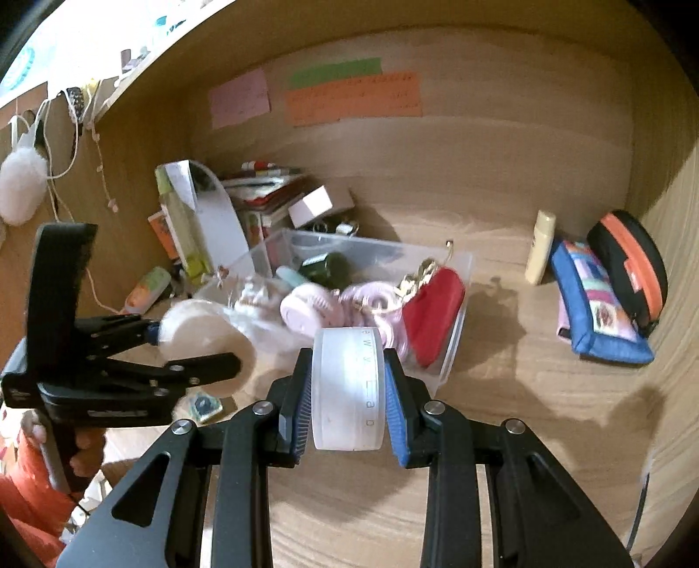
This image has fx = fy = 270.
Prompt: Which has the larger depth value, point (278, 289) or point (205, 138)? Format: JSON
Response: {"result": "point (205, 138)"}

Prompt: What's the depth of point (248, 178) in this frame (centimetres)? Roughly is fine. Format: JSON
Response: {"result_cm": 36}

Prompt: Distance of point (330, 263) from the lens (centimetres)? Roughly is fine. Format: JSON
Response: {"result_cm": 30}

